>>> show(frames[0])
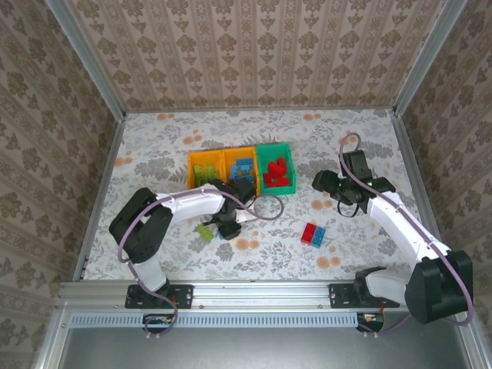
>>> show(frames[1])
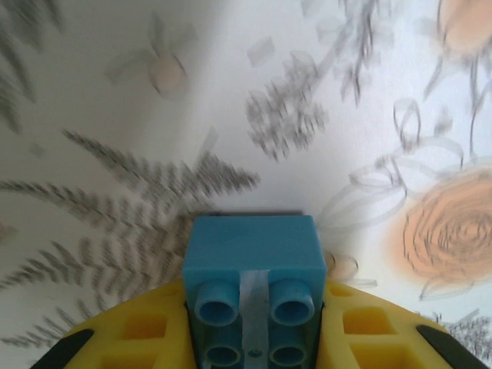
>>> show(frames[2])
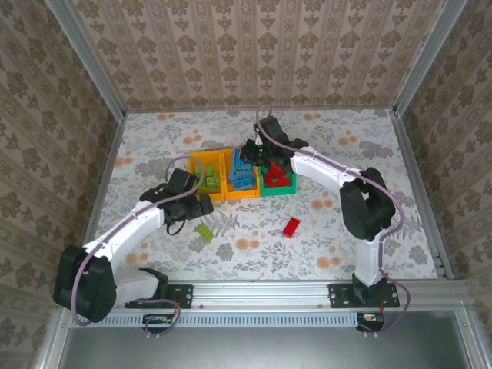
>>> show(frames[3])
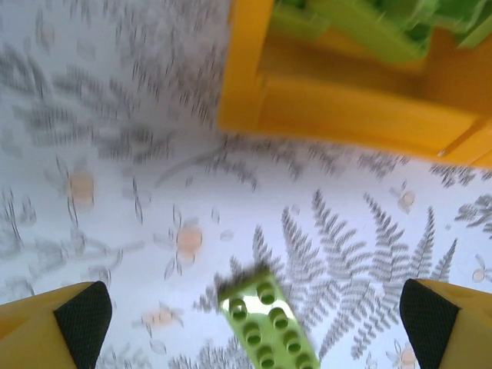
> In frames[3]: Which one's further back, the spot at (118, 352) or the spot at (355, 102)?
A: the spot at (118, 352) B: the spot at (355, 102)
A
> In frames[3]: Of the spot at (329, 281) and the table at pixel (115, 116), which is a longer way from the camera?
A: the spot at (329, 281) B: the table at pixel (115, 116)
A
